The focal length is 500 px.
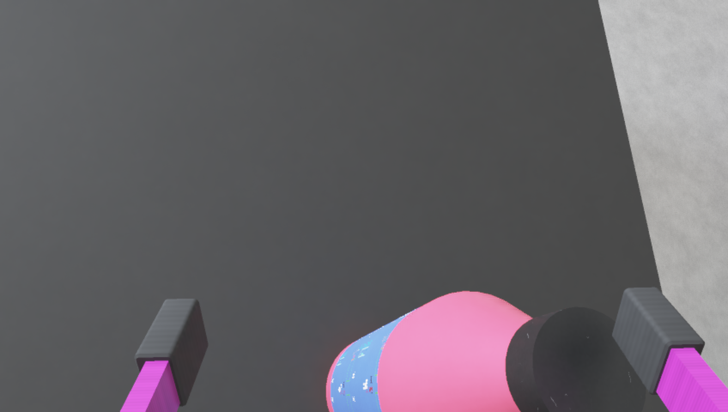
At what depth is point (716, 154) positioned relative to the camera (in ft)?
4.915

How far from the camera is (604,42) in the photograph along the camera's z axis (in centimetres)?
45.1

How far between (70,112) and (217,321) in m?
0.163

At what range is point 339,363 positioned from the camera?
27.0cm

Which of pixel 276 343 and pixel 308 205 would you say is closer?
pixel 276 343

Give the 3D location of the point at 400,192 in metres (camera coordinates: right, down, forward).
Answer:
(0.025, -0.009, 0.347)

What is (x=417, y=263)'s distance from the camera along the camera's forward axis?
330 mm

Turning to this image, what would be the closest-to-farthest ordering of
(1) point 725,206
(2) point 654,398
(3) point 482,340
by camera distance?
(3) point 482,340, (2) point 654,398, (1) point 725,206

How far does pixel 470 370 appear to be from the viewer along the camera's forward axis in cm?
14.1

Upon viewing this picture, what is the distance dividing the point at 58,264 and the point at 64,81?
0.122m

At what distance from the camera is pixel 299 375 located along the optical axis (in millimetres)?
288

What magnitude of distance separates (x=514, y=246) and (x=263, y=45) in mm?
233

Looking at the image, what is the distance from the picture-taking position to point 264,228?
31.5 centimetres

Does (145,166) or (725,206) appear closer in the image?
(145,166)

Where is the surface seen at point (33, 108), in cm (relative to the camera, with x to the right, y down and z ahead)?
(-20.6, -6.1, 30.9)

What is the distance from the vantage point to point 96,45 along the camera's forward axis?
33.4 cm

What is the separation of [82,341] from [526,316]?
0.775 ft
